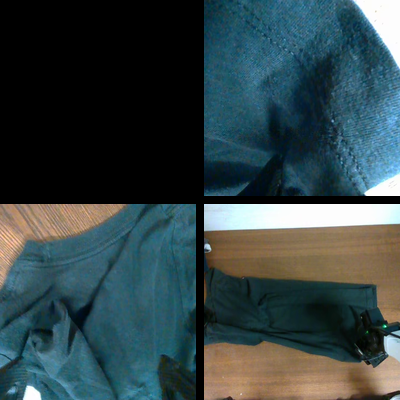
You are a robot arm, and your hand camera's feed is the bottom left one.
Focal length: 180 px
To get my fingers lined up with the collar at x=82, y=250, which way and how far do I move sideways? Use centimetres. The lateral move that lines the hand up with the collar at x=82, y=250 is 1.1 cm left.
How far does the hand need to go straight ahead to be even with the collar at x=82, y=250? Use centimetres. In the gripper's forward direction, the gap from the tips to the collar at x=82, y=250 measures 12.3 cm.
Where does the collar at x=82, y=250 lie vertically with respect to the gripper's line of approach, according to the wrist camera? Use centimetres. In the eye-in-hand camera, the up/down gap between the gripper's aim and the collar at x=82, y=250 is 3.9 cm up.
